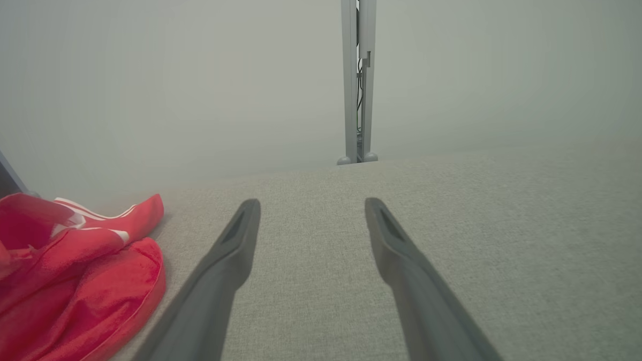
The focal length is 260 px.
Q: Need depth of pixel [224, 77] from the camera. Report lengths in cm.
A: 61.7 centimeters
Q: If you stretched a string from the garment near [65, 283] straight to pixel [311, 174], how long would it be, in cm?
A: 31.0 centimeters
Q: Can you tell me whether the garment near [65, 283] or pixel [196, 120] is closer to the camera?
A: the garment near [65, 283]
Q: Pixel [141, 220] — depth, in cm?
A: 29.5 centimeters
